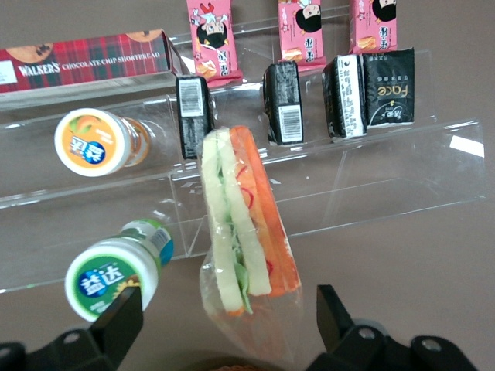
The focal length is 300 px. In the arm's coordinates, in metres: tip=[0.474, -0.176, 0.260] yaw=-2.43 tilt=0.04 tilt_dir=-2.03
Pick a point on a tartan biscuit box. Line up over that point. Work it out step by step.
Tartan biscuit box: pixel (121, 63)
Where the gripper would land: (233, 268)
Error right in the picture ≈ -0.108 m
Error up in the picture ≈ 0.158 m
Picture right, in the arm's axes = (cos(yaw), sin(yaw)) = (cos(-2.43), sin(-2.43)) = (-0.757, -0.653)
Picture up, in the arm's axes = (-sin(yaw), cos(yaw)) = (0.653, -0.757)
Move = error right · picture right + error up · picture up = -0.108 · (-0.757, -0.653) + 0.158 · (0.653, -0.757) = (0.185, -0.049) m
Target = tip + move = (0.474, -0.176) + (0.185, -0.049) = (0.659, -0.225) m
Length of the move = √(0.185² + (-0.049)²) = 0.191 m
Lined up before moving (within 0.02 m)? 0.191 ≥ 0.02, so no
